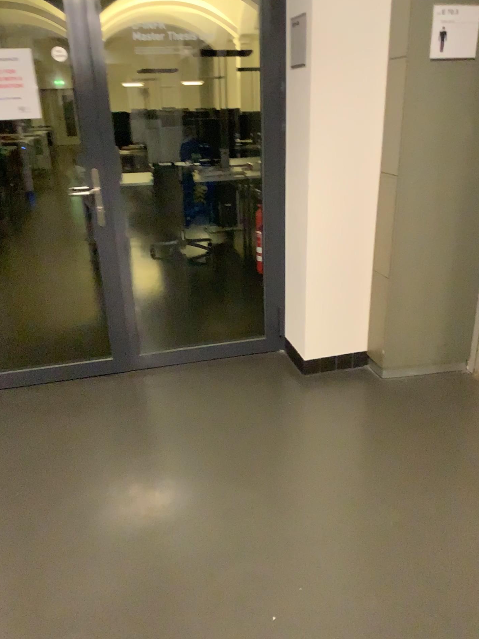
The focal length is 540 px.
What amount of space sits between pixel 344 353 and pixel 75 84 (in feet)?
6.39

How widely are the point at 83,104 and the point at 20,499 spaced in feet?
5.82

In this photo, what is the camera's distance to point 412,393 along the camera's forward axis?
2700 mm

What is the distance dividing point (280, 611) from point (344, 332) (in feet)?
5.40

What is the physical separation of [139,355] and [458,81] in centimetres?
212

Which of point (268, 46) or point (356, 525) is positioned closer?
point (356, 525)

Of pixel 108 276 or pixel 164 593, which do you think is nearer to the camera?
pixel 164 593

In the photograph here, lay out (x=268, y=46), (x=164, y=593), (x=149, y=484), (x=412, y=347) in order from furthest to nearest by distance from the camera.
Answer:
1. (x=412, y=347)
2. (x=268, y=46)
3. (x=149, y=484)
4. (x=164, y=593)

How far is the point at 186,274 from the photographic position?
14.6 feet

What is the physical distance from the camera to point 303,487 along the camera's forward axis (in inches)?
82.4

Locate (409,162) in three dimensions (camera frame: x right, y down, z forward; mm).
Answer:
(791, -726, 2476)

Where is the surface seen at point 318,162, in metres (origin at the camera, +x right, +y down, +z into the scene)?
(0.38, -0.75, 2.55)

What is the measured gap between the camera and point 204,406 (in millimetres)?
2661

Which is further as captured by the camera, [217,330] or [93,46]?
[217,330]

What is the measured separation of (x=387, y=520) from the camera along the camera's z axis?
75.6 inches

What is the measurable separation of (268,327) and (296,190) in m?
0.85

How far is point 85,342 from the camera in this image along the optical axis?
3.31 m

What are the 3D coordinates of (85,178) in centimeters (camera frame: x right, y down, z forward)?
(-77, -71, 269)

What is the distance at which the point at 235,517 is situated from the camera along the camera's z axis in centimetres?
196

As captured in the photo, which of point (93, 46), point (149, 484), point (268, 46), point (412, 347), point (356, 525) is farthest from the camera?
point (412, 347)

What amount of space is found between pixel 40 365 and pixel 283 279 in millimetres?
1450

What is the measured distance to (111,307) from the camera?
2.93 m

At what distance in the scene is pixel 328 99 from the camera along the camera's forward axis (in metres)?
2.45
